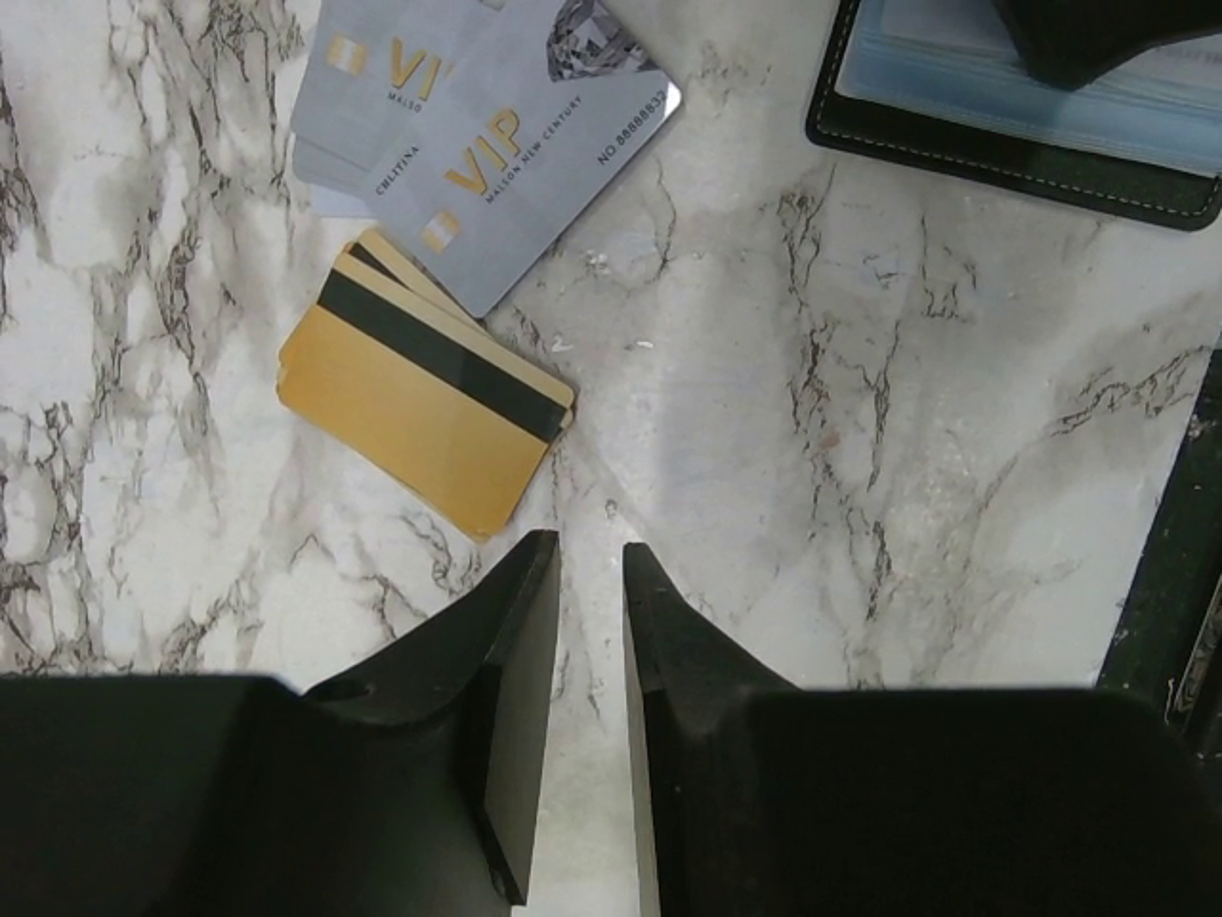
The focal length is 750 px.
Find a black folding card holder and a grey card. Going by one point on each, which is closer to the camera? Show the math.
Black folding card holder: pixel (1142, 191), depth: about 18.6 cm
Grey card: pixel (545, 109), depth: about 20.8 cm
Compare the depths: 18.6 < 20.8
Answer: black folding card holder
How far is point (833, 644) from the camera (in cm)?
22.8
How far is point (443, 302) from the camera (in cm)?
22.6
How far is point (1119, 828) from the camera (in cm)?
2.9
